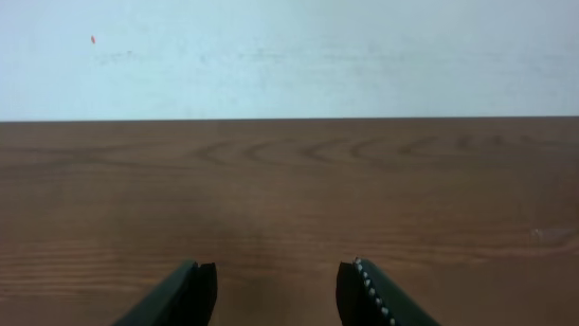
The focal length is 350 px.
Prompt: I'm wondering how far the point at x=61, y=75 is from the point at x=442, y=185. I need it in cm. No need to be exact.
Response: 71

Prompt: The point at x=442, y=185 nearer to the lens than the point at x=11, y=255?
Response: No

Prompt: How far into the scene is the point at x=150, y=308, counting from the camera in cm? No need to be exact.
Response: 6

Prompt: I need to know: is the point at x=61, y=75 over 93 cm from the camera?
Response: No

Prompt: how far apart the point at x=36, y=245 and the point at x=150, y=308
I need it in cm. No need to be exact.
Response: 52

